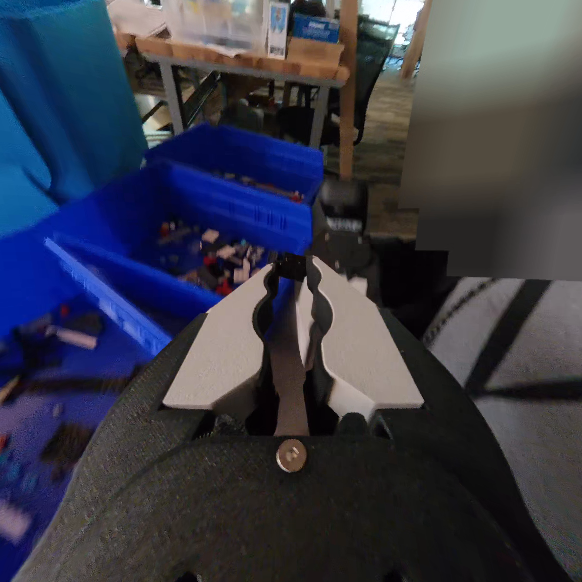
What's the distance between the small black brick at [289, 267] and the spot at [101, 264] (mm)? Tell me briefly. Close to 267 mm.
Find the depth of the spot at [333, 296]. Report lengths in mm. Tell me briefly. 103 mm or so.
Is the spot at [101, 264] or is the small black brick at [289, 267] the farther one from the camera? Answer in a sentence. The spot at [101, 264] sits farther back.
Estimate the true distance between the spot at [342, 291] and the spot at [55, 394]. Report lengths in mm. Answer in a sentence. I get 338 mm.
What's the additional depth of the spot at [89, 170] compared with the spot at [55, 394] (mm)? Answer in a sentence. It's 68 mm farther away.
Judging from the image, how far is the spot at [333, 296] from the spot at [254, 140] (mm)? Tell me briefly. Roughly 566 mm in a straight line.
